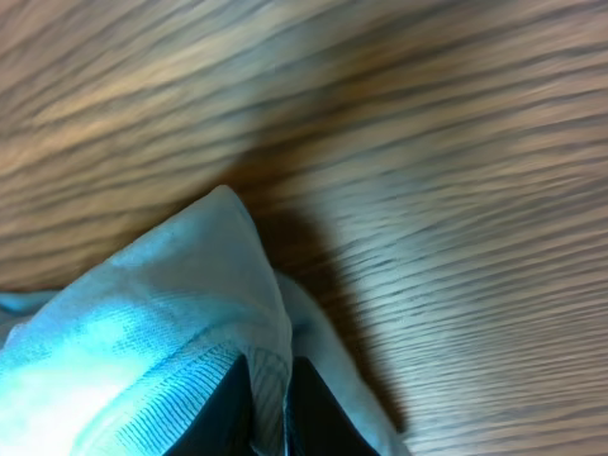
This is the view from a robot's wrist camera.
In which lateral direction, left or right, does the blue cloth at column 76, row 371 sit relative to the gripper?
Pretty sure it's left.

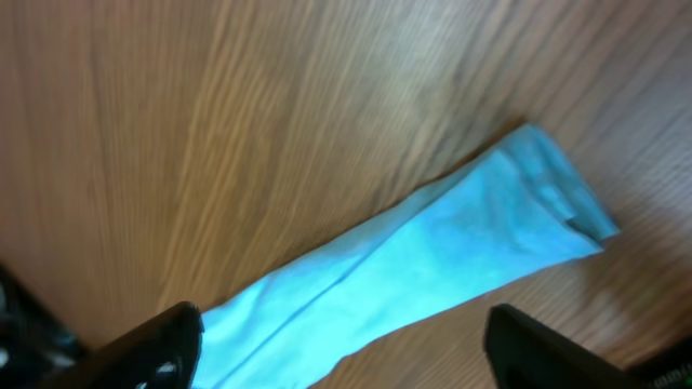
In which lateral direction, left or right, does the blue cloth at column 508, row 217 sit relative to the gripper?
Pretty sure it's right.

